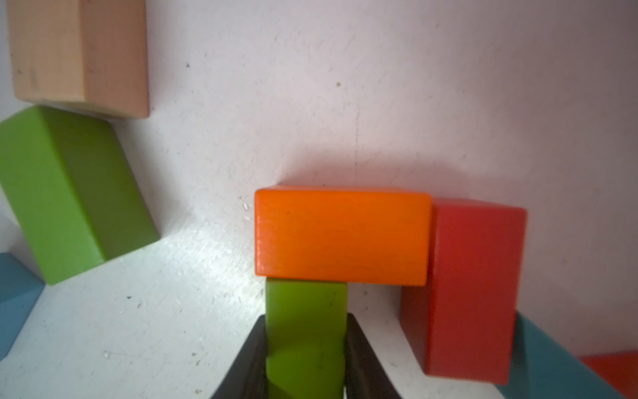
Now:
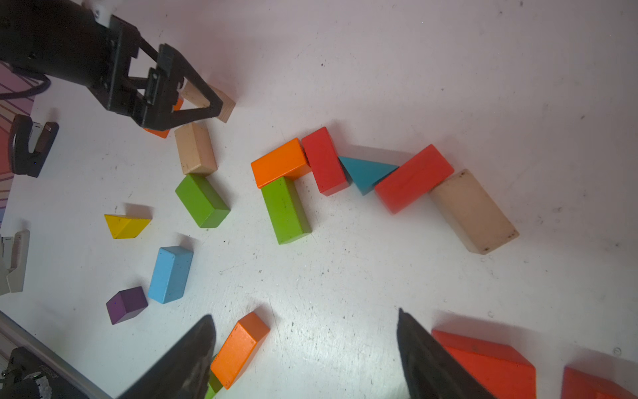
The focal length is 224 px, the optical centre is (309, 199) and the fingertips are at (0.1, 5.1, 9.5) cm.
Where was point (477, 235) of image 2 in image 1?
out of view
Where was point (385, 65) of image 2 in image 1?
out of view
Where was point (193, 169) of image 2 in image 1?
[58, 101]
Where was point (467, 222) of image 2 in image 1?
out of view
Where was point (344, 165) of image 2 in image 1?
[523, 343]
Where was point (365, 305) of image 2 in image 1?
out of view
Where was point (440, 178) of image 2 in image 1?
out of view
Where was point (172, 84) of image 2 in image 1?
out of view
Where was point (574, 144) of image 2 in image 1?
out of view
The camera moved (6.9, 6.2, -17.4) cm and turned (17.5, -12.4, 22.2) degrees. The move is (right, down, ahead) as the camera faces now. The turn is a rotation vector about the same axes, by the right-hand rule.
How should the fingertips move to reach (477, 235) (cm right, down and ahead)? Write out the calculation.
In image 1: out of view, so can't triangulate
Depth by eye: about 17.6 cm
Right of the camera: about 13.3 cm
Down from the camera: about 2.7 cm
From the fingertips = (right, down, depth) - fingertips = (13.3, 2.7, 17.6) - (0.1, 5.1, 9.5) = (13.2, -2.4, 8.1) cm
Between the fingers? no
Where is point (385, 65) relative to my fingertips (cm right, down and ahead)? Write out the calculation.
In image 1: out of view, so can't triangulate
Depth by eye: about 25.0 cm
Right of the camera: about 8.5 cm
Down from the camera: about -13.9 cm
From the fingertips = (right, down, depth) - fingertips = (8.5, -13.9, 25.0) - (0.1, 5.1, 9.5) = (8.4, -19.0, 15.5) cm
Between the fingers? no
